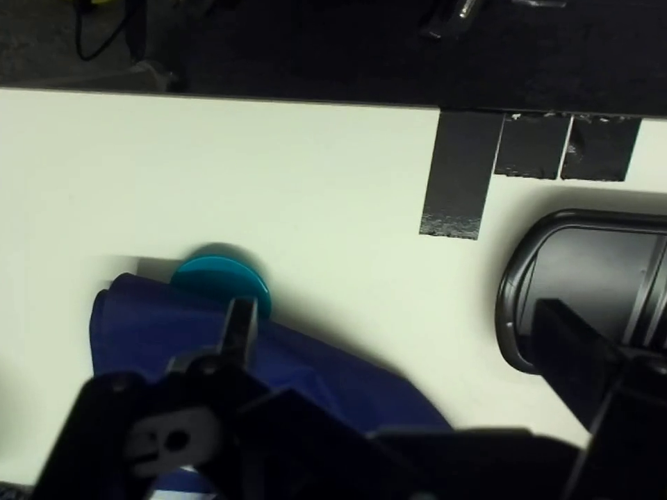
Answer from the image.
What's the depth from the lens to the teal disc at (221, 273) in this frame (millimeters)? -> Approx. 471 millimeters.
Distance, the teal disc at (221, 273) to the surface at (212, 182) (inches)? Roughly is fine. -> Approx. 3 inches.
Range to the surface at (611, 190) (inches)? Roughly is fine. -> Approx. 17 inches.
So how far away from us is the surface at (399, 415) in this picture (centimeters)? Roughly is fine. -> Approx. 48 centimeters.
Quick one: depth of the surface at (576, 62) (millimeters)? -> Approx. 1093 millimeters.
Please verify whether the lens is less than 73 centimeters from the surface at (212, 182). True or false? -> True.
